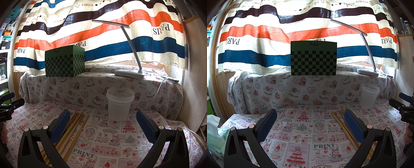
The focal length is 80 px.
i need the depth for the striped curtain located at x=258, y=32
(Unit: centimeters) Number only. 25.4
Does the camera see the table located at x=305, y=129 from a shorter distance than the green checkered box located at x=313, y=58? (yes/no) Yes.
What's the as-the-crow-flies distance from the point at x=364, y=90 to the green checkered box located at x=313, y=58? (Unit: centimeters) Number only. 25.7
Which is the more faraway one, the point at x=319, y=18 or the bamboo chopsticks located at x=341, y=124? point at x=319, y=18
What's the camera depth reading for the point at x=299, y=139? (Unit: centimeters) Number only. 17.7
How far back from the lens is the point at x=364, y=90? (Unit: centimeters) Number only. 29.4
